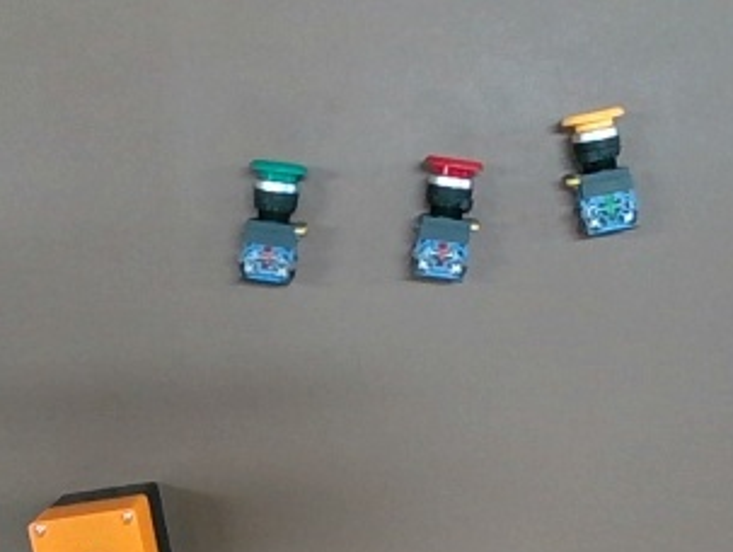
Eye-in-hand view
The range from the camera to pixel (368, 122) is 628 mm.
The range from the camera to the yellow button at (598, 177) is 602 mm.
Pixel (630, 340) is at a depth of 634 mm.
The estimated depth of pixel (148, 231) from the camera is 635 mm.
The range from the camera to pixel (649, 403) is 637 mm.
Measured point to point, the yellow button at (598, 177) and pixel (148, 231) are 298 mm apart.
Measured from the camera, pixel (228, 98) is 628 mm away.
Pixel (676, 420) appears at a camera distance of 637 mm.
